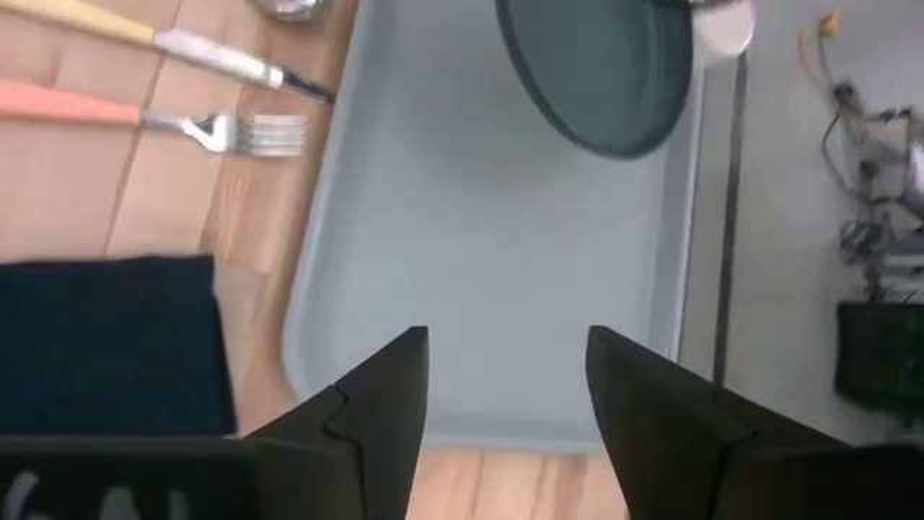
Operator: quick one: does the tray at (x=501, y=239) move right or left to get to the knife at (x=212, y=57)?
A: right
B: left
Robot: B
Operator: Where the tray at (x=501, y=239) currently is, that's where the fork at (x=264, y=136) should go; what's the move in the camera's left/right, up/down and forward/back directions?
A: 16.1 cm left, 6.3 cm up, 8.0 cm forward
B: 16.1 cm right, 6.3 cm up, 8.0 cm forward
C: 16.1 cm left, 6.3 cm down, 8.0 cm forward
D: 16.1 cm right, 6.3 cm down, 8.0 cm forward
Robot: D
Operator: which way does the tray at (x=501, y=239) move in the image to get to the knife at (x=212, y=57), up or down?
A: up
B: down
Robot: A
